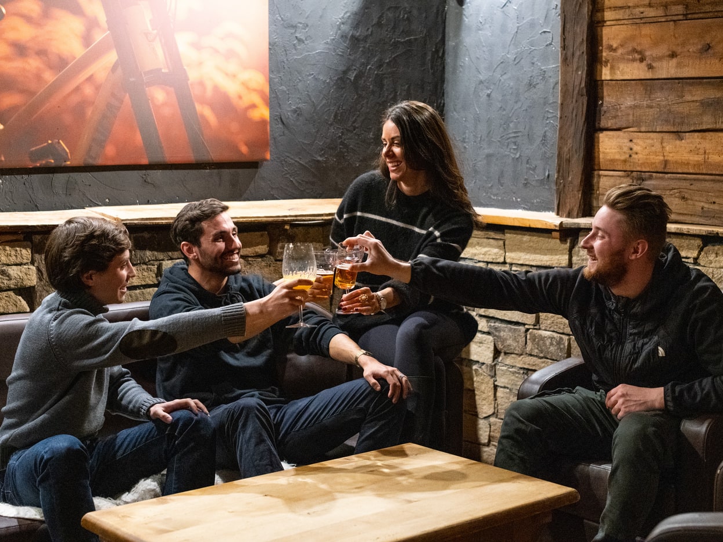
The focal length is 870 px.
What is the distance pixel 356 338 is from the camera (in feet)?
11.0

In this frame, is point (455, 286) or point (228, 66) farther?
point (228, 66)

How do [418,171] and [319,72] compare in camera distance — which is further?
[319,72]

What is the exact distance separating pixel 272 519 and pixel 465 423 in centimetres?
264

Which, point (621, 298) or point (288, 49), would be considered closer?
point (621, 298)

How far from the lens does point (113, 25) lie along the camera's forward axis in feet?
12.6

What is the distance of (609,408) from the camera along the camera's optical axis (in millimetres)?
2786

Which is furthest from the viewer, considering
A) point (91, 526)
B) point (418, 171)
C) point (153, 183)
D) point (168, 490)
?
point (153, 183)

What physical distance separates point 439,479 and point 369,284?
1145 mm

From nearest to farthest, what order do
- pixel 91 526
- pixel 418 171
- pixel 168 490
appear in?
1. pixel 91 526
2. pixel 168 490
3. pixel 418 171

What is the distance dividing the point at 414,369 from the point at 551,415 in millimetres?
506

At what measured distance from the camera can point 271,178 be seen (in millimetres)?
4490

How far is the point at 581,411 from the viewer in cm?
285

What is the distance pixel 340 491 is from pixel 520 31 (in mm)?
2814

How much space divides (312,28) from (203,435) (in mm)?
2542

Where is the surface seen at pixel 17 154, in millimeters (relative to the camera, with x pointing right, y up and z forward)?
(-1450, 493, 3693)

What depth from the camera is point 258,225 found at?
13.4 ft

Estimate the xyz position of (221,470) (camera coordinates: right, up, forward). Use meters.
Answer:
(-0.47, -0.67, 2.90)

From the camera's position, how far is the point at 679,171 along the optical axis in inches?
145

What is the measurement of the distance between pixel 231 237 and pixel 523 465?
127 cm

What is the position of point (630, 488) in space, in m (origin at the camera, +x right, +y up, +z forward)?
(0.77, -0.63, 2.48)

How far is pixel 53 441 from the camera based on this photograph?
245 centimetres

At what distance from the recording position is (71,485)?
2.40 meters
